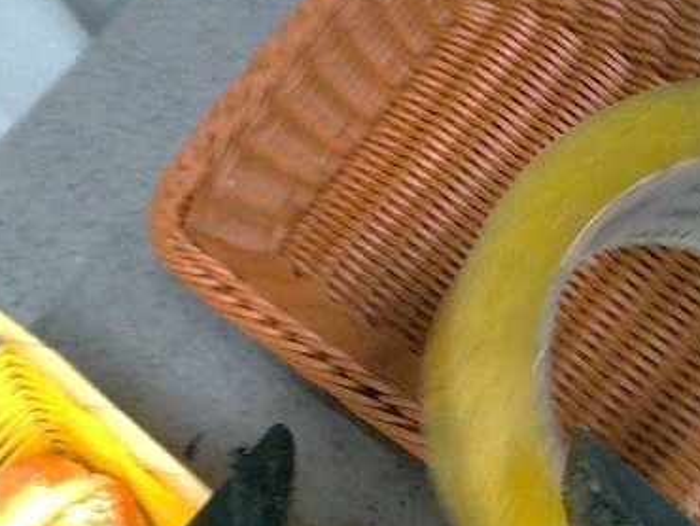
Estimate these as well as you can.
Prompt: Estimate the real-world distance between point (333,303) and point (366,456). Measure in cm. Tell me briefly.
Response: About 6.7cm, straight-line.

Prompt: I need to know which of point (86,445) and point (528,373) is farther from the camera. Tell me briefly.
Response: Point (86,445) is the more distant one.

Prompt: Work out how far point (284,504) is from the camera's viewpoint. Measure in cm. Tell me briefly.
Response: Estimated at 8.7cm.

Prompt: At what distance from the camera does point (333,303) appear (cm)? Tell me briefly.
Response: 32.7cm or so.

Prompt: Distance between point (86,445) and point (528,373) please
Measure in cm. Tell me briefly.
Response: Approximately 22.8cm.

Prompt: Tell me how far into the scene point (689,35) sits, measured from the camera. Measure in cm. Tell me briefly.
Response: 32.9cm or so.

